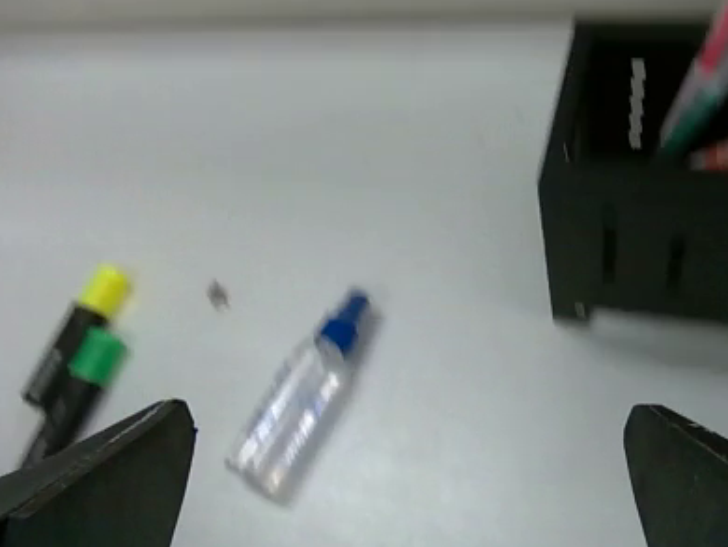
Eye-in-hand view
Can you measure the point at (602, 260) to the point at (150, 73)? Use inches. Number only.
17.8
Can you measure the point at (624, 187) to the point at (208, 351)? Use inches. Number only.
11.3
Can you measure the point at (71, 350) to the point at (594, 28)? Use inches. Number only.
14.8
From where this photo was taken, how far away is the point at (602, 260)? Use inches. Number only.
14.1
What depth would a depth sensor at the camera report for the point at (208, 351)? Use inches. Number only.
19.0
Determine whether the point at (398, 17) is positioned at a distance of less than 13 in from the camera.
no
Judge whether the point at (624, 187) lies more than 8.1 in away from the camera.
yes
